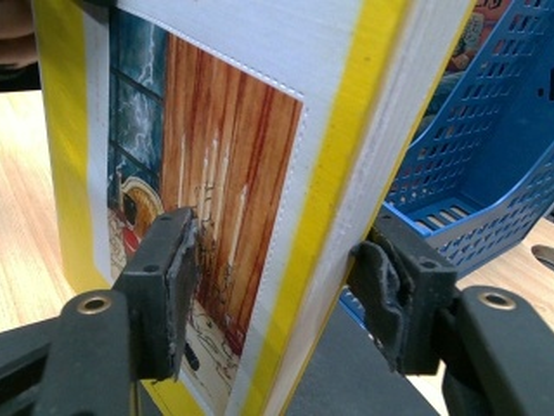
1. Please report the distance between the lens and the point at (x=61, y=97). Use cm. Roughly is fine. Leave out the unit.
16
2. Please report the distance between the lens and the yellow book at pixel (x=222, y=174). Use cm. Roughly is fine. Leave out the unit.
9
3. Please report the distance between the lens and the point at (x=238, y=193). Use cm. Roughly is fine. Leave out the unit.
9
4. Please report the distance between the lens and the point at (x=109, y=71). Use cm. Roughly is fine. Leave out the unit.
11
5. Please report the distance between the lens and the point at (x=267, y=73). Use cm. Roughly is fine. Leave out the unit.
7
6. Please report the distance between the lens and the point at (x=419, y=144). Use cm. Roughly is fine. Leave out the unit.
34
